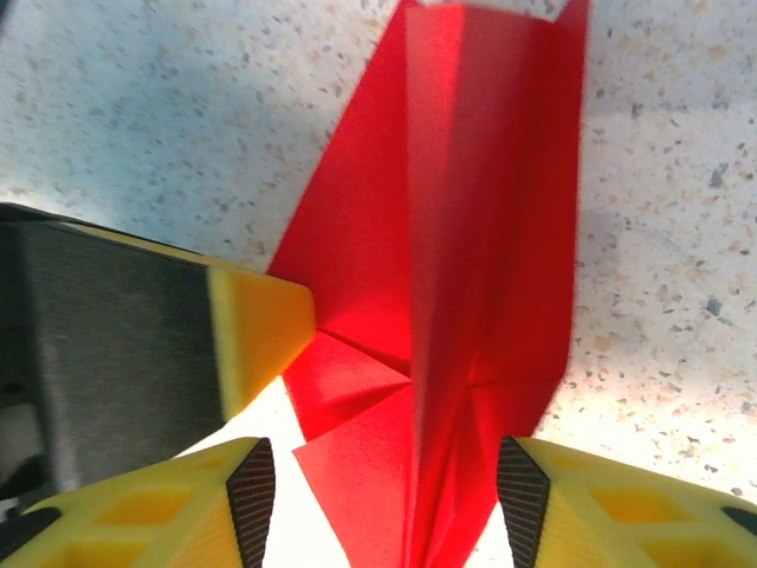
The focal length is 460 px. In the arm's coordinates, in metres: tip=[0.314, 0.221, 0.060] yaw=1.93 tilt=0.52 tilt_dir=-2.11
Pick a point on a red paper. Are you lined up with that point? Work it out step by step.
Red paper: pixel (429, 239)
Where the gripper would land: (433, 405)
Gap right in the image ≈ -0.001 m
Gap up in the image ≈ 0.046 m
Image right, in the arm's axes = (cos(yaw), sin(yaw)) = (cos(1.93), sin(1.93)) = (-0.352, 0.936)
Image up, in the arm's axes = (-sin(yaw), cos(yaw)) = (-0.936, -0.352)
Move = gap right × image right + gap up × image up = -0.001 × (-0.352, 0.936) + 0.046 × (-0.936, -0.352) = (-0.043, -0.017) m
Goal = tip + move = (0.314, 0.221) + (-0.043, -0.017) = (0.271, 0.204) m
Length of the move = √((-0.043)² + (-0.017)²) = 0.046 m
Lined up (within 0.02 m)? 0.046 ≥ 0.02, so no
